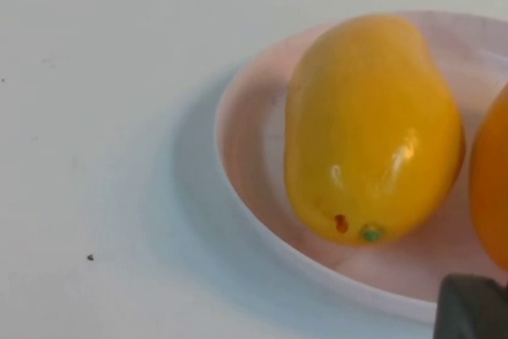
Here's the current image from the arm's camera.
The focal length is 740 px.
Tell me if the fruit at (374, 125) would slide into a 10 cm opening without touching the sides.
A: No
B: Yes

B

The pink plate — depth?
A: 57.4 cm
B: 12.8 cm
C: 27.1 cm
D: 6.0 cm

C

